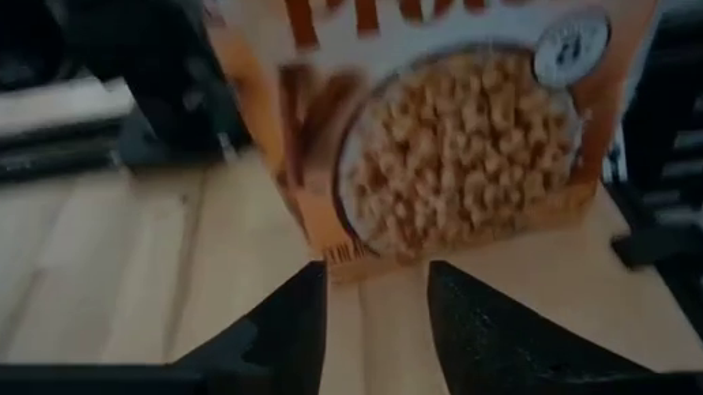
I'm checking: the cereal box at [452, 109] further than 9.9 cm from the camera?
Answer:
Yes.
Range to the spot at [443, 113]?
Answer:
About 24.1 cm.
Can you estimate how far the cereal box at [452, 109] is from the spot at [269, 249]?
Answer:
About 18.0 cm.
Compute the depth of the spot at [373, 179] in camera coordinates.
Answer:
About 25.9 cm.
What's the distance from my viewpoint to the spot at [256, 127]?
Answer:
About 22.7 cm.
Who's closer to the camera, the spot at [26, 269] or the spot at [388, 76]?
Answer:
The spot at [388, 76].
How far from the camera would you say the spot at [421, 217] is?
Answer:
About 28.2 cm.
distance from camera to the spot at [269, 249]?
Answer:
About 34.3 cm.
